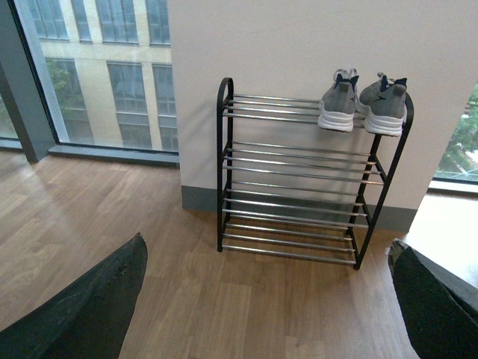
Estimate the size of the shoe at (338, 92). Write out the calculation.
Physical span ≈ 13.8 cm
Opposite edges: (334, 130), (341, 68)
Apparent span = sqrt((341 - 334)^2 + (130 - 68)^2) = 62 px
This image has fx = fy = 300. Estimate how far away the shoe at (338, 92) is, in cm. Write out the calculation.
Distance = focal length * physical span / apparent span = 300 * 13.8 / 62 = 66.8 cm
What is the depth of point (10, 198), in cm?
115.8
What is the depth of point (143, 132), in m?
1.383
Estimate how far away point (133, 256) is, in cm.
8.7
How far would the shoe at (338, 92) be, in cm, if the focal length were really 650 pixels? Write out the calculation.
Distance = focal length * physical span / apparent span = 650 * 13.8 / 62 = 144.7 cm
